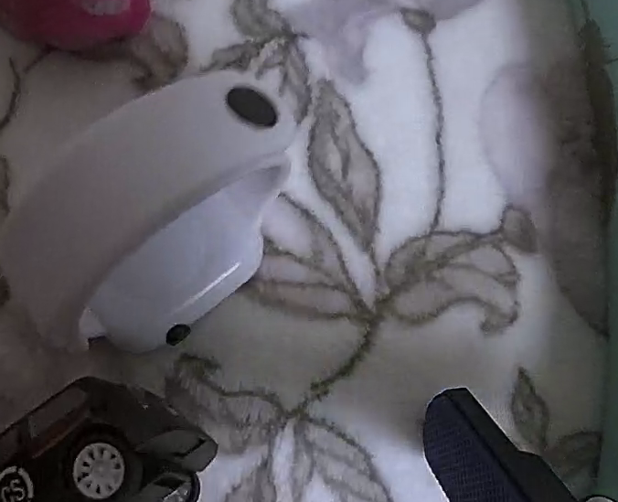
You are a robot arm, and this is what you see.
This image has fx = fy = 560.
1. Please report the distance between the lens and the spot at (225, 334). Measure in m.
0.122 m
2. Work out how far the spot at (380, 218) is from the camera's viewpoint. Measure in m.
0.130 m
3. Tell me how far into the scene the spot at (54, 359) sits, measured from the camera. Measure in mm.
117 mm
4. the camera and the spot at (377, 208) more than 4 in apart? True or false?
true
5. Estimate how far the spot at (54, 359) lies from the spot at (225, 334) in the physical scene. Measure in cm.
4.0 cm
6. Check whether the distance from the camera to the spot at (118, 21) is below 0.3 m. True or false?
true
